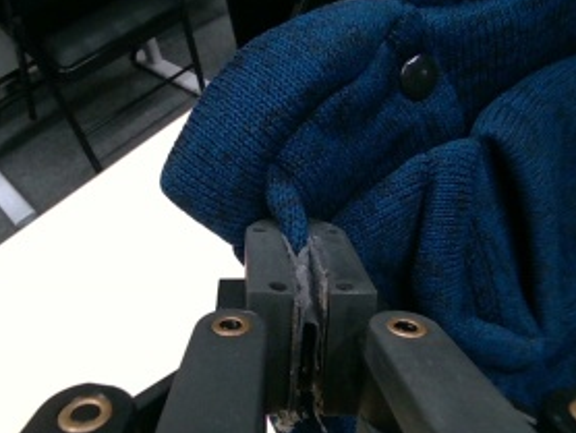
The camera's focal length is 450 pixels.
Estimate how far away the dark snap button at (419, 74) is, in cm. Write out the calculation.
Actual size ≈ 1.2 cm
Opposite edges: (419, 54), (419, 100)
Size in the image = 100 - 54 = 46 px
Distance from the camera = focal length × actual size / size in the image = 450 × 1.2 / 46 = 11.7 cm
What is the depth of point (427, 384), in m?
0.055
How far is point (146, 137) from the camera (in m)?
1.573
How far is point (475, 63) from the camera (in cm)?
13.0
